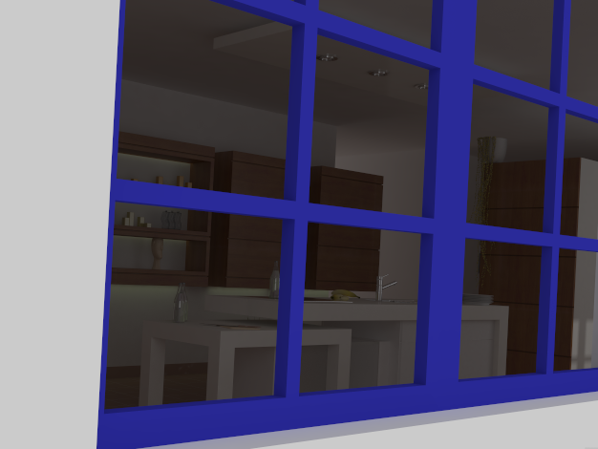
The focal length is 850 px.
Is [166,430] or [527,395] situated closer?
[166,430]

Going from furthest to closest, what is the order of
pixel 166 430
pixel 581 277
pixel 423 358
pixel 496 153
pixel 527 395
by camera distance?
pixel 496 153 > pixel 581 277 > pixel 527 395 > pixel 423 358 > pixel 166 430

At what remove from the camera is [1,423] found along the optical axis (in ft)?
3.31

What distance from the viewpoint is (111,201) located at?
121cm

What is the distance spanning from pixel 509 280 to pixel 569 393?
5.22 m

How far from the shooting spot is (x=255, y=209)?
139 cm

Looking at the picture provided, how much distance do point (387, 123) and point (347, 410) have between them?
7.20m

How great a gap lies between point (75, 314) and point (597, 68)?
18.3ft

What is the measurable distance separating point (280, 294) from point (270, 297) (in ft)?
12.2

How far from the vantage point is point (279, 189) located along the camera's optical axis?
7815mm

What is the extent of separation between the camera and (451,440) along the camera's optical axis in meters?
1.62

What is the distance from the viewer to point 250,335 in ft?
14.9

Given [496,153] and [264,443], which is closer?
[264,443]

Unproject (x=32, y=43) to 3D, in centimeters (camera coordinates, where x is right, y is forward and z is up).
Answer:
(-33, 104, 22)

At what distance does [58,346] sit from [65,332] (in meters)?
0.02

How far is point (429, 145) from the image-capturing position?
68.6 inches

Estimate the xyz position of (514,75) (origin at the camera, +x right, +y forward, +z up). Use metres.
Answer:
(1.59, 6.33, 1.09)

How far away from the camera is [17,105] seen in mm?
1030

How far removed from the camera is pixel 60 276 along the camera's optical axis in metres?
1.07

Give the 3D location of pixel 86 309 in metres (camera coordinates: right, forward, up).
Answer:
(-0.27, 1.09, -0.11)

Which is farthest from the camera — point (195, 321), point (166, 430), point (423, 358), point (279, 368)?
point (195, 321)

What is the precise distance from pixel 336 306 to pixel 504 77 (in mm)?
3172

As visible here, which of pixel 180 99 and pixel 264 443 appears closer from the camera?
pixel 264 443
